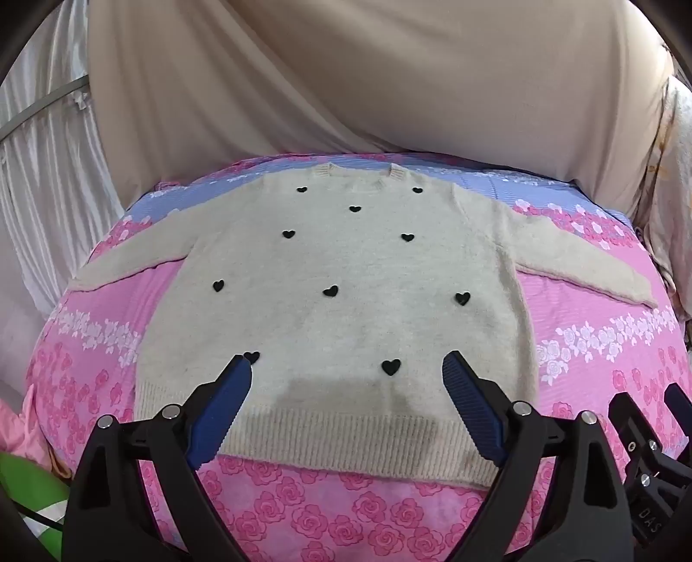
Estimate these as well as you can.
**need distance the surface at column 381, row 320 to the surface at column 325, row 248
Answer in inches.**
5.7in

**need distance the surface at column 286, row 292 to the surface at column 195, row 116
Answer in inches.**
22.5in

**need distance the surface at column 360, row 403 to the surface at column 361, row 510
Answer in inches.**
4.3in

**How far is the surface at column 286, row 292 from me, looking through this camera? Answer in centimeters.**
33.5cm

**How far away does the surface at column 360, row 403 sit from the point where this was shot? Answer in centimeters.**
24.0cm

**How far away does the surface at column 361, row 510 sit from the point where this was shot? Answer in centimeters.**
17.6cm

